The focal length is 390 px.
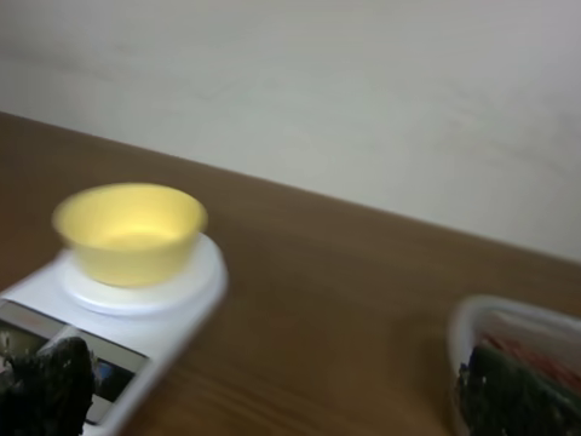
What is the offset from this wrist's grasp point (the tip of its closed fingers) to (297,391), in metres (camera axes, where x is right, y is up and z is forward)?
(0.007, -0.099, 0.207)

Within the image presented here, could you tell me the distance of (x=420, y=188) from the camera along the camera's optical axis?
596 mm

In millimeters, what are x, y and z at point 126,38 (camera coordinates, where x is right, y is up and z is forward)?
(-278, 304, 655)

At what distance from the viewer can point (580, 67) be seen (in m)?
0.477

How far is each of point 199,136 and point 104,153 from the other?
0.169 meters

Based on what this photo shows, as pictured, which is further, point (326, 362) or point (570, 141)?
point (570, 141)

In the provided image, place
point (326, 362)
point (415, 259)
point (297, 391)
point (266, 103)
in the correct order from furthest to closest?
1. point (266, 103)
2. point (415, 259)
3. point (326, 362)
4. point (297, 391)

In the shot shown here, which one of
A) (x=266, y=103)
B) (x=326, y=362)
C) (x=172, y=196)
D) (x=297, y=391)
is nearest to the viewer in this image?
(x=297, y=391)

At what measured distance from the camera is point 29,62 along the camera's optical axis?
73.9cm

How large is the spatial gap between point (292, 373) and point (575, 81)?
19.06 inches

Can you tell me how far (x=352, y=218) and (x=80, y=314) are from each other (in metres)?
0.389

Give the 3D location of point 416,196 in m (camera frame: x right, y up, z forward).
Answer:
(0.193, 0.032, 0.603)

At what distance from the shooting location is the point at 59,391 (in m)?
0.081

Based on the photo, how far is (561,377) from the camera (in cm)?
29.3

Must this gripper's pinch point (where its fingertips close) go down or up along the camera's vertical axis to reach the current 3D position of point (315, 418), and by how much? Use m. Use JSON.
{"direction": "down", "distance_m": 0.110}

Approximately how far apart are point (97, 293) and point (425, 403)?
0.901 feet

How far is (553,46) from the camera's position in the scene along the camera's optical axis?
1.567 ft

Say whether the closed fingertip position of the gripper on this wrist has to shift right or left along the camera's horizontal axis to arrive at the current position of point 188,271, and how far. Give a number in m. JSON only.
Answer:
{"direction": "left", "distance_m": 0.089}

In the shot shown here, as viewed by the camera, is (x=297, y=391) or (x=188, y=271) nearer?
(x=297, y=391)

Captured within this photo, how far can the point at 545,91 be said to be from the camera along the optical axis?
1.633 ft

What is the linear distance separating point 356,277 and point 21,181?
1.594 ft

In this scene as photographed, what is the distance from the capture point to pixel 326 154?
0.622m

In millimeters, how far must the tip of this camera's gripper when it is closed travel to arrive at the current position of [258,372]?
236

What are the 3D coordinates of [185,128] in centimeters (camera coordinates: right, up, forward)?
(-18.4, 15.6, 68.7)

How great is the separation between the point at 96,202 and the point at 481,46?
490mm

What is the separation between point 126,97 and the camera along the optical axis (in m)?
0.701
